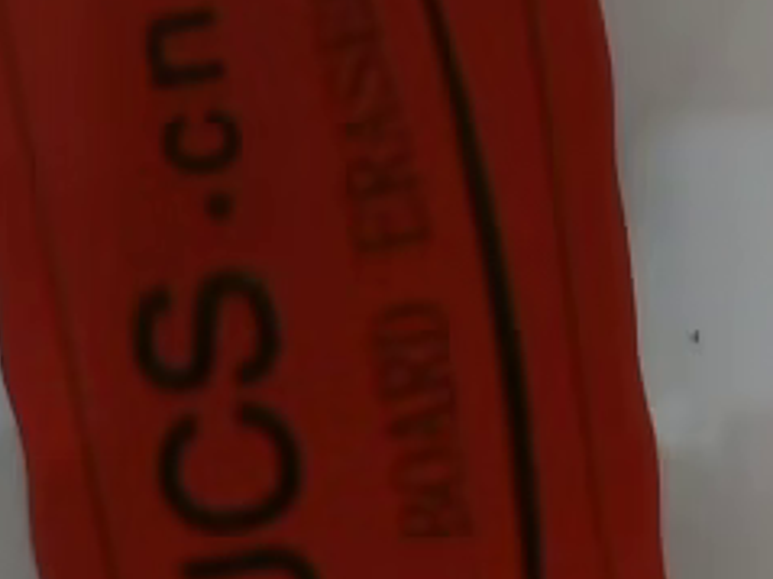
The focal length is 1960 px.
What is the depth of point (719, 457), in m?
0.19
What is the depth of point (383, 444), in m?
0.16
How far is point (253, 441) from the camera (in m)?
0.16
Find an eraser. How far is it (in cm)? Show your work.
Pixel: (276, 50)
Edges: (21, 424), (632, 317)
Size in pixels = sqrt((632 - 21)^2 + (424 - 317)^2) = 620 px
Real size: about 5.0 cm
Depth = focal length * real size / size in pixels = 1960 * 5.0 / 620 = 15.8 cm
